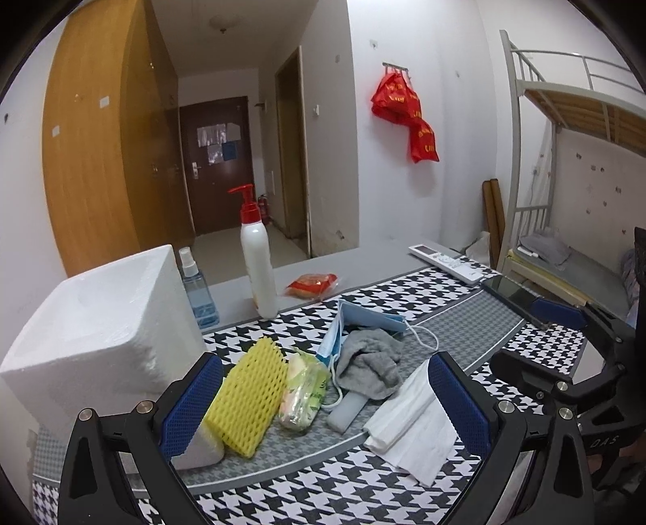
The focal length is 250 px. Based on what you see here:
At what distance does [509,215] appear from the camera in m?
1.104

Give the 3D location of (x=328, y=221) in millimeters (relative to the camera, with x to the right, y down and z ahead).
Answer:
(25, -444, 1845)

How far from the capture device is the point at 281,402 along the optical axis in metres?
0.219

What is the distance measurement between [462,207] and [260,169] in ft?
9.516

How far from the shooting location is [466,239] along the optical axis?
77.94 inches

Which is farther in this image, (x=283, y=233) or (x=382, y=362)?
(x=283, y=233)

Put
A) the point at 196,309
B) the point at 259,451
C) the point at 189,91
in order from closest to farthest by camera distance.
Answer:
1. the point at 259,451
2. the point at 196,309
3. the point at 189,91

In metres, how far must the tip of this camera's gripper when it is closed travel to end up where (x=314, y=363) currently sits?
0.128

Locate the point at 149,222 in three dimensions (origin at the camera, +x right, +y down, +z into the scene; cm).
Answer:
(-114.4, -37.9, 130.0)

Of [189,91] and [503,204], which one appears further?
[189,91]

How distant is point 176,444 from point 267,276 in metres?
0.291

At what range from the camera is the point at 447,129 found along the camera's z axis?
140.8 cm

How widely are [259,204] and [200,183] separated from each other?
97.5 centimetres

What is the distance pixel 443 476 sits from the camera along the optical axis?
150 mm

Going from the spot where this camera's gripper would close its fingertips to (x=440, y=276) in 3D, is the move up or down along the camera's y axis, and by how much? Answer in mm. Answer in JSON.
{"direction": "up", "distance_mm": 43}

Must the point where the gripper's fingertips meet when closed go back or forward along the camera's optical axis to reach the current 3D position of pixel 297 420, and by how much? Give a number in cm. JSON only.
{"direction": "forward", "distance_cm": 7.1}

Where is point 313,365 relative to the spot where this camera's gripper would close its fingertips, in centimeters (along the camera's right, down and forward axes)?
(-1.1, 5.2, 11.4)

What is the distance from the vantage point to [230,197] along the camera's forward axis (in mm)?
3434

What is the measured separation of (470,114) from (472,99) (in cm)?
15.1

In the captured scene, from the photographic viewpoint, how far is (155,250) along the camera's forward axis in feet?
0.726

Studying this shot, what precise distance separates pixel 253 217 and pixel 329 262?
0.826 feet

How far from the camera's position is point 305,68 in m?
1.468

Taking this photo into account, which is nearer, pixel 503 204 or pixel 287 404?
pixel 287 404

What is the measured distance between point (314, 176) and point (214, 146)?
2206mm

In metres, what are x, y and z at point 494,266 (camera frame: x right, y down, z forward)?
(1.633, -0.135, 1.998)

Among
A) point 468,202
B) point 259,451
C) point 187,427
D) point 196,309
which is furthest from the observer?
point 468,202

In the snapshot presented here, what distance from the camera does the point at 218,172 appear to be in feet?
10.455
